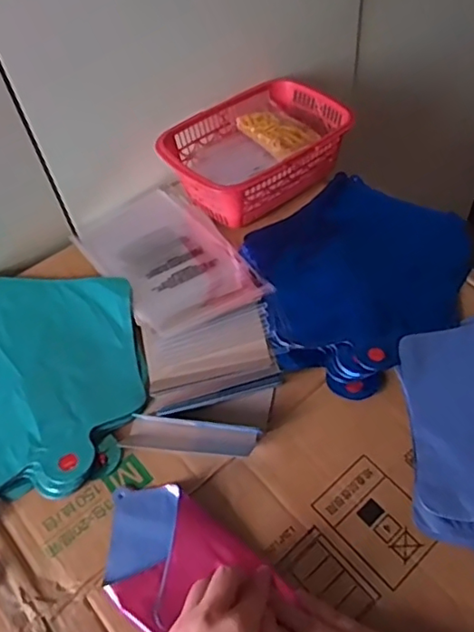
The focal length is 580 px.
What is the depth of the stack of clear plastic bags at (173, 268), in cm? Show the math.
Edge pixels: (127, 202), (217, 316)
True size ~ 16.1 cm
Apparent size = sqrt((217 - 127)**2 + (316 - 202)**2) = 145 px
Depth = focal length * true size / apparent size = 580 * 16.1 / 145 = 64.4 cm
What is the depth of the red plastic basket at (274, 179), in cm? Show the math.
Edge pixels: (188, 196), (343, 104)
True size ~ 21.5 cm
Apparent size = sqrt((343 - 188)**2 + (196 - 104)**2) = 180 px
Depth = focal length * true size / apparent size = 580 * 21.5 / 180 = 69.3 cm
